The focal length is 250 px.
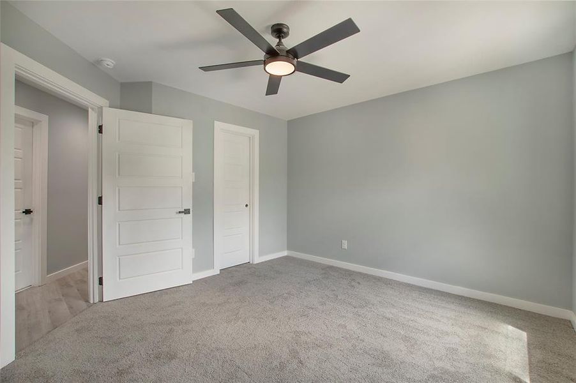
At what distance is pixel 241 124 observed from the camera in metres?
3.97

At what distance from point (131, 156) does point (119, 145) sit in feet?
0.49

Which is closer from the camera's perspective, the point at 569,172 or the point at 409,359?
the point at 409,359

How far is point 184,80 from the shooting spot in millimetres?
3016

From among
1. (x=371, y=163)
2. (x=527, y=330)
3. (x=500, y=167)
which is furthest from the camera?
(x=371, y=163)

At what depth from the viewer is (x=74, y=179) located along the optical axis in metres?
3.80

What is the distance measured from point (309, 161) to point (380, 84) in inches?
65.8

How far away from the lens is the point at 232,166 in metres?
4.05

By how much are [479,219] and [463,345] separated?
4.65 ft

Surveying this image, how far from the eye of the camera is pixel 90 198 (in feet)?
8.85

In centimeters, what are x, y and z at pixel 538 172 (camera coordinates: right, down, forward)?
(245, -19, 249)

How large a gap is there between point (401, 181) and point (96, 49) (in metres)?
3.61

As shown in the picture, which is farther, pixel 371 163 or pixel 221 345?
pixel 371 163

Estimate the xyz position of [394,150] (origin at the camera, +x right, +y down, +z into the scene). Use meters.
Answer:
(1.43, -0.54, 3.42)

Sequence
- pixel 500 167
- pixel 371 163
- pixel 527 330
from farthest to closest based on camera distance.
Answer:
pixel 371 163 → pixel 500 167 → pixel 527 330

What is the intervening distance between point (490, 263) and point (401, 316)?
1.20 meters

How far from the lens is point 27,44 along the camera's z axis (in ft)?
6.23

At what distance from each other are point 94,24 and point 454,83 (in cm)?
358

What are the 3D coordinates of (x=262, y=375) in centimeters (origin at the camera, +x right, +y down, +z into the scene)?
(-16, 119, 165)

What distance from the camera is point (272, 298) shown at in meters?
2.82

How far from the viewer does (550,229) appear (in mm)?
2438

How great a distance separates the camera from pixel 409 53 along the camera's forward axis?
7.87ft

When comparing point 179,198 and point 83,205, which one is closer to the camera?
point 179,198
